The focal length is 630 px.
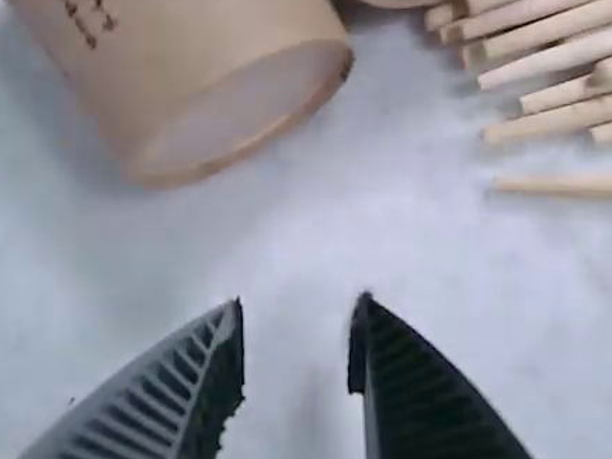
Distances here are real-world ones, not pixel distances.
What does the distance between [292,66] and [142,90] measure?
2.9 cm

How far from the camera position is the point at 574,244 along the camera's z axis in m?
0.139

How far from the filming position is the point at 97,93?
0.115 metres

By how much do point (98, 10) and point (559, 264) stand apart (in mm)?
105

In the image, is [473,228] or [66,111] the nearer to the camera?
[473,228]

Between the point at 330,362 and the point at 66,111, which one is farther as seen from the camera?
the point at 66,111

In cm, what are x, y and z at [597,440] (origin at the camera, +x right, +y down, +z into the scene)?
(5.8, 4.2, 13.1)

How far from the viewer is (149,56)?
0.108m

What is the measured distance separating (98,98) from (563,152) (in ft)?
0.324

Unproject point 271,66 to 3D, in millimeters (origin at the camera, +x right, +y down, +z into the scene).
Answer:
(-6, -30, 114)

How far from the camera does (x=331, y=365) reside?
143 mm

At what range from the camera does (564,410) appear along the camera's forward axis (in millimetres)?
133

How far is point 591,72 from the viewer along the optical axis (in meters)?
0.140

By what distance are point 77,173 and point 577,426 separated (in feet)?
0.425

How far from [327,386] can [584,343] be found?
54mm

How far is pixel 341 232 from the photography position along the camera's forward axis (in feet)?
0.484

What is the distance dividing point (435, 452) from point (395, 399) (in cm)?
1.3

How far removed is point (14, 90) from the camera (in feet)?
0.558

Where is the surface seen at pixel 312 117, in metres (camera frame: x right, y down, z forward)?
(0.002, -0.027, 0.153)

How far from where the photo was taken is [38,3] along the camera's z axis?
0.113m
